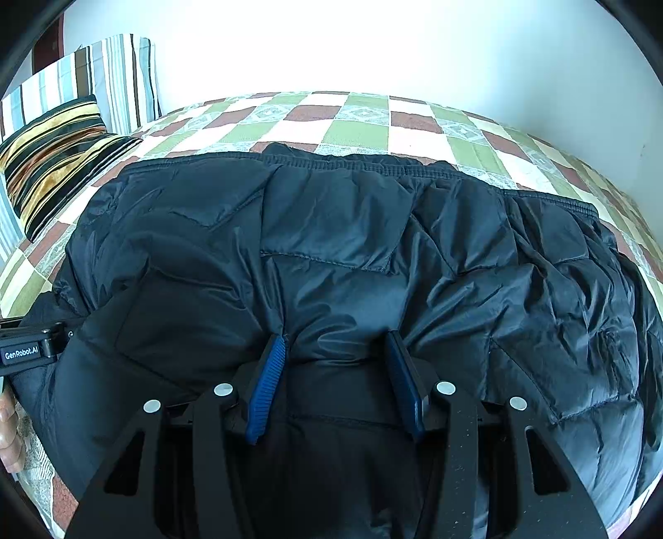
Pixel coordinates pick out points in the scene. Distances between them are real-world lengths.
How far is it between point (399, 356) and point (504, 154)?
0.462 metres

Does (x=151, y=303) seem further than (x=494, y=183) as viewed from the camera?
No

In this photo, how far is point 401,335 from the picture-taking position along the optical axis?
11.6 centimetres

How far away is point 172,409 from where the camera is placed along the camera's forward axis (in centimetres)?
6.3

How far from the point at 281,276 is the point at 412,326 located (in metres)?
0.069

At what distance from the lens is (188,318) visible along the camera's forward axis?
0.351 ft

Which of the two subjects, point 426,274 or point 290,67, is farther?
point 290,67

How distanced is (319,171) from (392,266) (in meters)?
0.082

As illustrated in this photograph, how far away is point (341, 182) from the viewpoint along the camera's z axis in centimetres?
15.3

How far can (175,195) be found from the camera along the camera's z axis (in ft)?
0.456

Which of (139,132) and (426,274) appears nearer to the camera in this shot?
(426,274)

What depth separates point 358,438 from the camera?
87 mm

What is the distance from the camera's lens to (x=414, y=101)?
1.702 ft

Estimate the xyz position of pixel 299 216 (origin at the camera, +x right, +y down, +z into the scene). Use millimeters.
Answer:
(-20, -35, 140)

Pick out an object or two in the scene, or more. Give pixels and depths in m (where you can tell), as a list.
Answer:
- jacket (352, 249): 0.134 m
- white wall (373, 42)

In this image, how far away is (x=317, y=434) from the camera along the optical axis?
8.9 cm

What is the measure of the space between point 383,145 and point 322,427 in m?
0.359

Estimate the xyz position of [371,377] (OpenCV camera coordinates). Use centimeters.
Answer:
(1.6, 4.4, 10.6)
